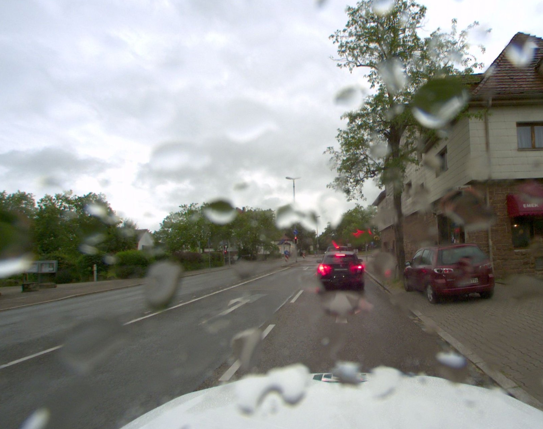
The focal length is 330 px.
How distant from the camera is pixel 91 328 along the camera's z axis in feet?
24.8

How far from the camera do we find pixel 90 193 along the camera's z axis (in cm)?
6861

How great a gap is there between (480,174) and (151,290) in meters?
14.7

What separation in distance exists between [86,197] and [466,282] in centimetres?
6970

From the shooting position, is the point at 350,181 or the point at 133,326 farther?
the point at 350,181

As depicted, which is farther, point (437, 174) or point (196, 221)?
point (196, 221)

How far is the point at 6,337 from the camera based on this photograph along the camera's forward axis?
739 cm

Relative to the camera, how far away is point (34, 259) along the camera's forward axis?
27.5 meters

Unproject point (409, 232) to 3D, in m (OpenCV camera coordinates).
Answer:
(9.60, 1.19, 21.17)

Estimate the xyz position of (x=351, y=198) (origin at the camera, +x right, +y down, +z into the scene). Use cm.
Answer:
(427, -81, 1674)

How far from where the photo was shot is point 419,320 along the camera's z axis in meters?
6.27

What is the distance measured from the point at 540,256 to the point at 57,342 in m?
14.5

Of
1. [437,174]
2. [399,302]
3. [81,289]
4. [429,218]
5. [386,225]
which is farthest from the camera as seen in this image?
[386,225]

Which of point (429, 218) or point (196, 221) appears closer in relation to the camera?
point (429, 218)

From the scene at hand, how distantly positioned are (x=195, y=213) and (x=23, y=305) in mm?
52074

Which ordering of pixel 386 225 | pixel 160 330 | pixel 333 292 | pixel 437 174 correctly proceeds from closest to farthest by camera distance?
pixel 160 330 → pixel 333 292 → pixel 437 174 → pixel 386 225

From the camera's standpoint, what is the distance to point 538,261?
10530 mm

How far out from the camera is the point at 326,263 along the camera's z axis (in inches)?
473

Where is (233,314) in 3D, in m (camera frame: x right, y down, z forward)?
(-0.89, 2.45, 8.14)

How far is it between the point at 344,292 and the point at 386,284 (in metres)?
1.95

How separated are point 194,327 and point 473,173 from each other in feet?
35.3

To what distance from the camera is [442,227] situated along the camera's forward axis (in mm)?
15459

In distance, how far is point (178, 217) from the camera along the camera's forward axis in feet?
219
